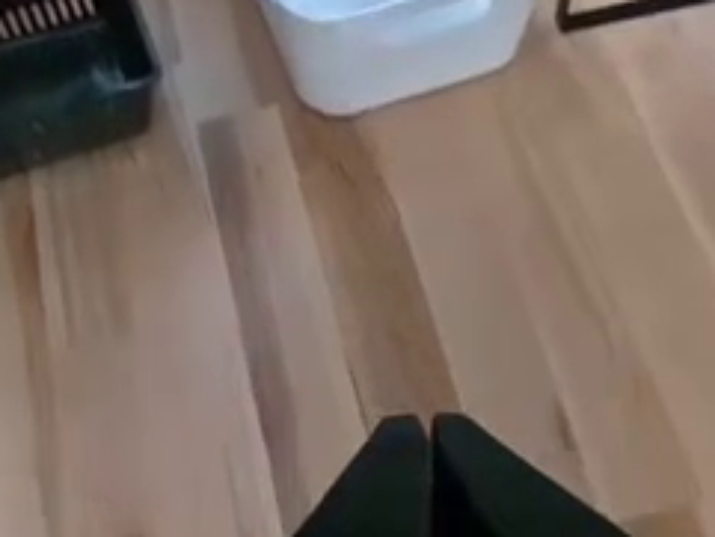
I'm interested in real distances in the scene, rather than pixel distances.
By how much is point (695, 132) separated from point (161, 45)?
288mm

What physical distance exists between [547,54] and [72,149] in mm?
256

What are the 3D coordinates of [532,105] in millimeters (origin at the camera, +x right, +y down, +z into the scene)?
(91, -85, 509)

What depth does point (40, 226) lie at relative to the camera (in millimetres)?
475

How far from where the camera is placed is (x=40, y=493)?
16.16 inches

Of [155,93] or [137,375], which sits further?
[155,93]

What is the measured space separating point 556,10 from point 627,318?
186mm

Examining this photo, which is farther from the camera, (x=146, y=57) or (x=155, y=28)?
(x=155, y=28)

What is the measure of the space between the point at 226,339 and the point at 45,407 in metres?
0.087

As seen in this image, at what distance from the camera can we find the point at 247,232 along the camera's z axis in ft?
1.553

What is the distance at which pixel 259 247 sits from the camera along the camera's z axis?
1.537 ft

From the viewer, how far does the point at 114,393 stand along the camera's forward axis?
17.05 inches

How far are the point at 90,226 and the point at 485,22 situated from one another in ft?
0.718

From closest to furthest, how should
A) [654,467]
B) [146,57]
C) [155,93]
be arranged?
1. [654,467]
2. [146,57]
3. [155,93]

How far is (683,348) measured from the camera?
1.449 ft

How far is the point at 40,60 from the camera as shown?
525mm

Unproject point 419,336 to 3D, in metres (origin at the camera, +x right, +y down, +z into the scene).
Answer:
(0.028, 0.032, 0.445)

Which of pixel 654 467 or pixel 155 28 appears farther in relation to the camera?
pixel 155 28

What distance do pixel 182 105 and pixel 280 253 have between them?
0.106m

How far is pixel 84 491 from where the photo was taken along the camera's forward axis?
41.1 cm

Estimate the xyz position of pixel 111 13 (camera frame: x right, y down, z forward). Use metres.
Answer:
(-0.132, -0.136, 0.515)

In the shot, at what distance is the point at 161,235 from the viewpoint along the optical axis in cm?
47.3

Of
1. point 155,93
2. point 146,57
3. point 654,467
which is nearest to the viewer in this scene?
point 654,467
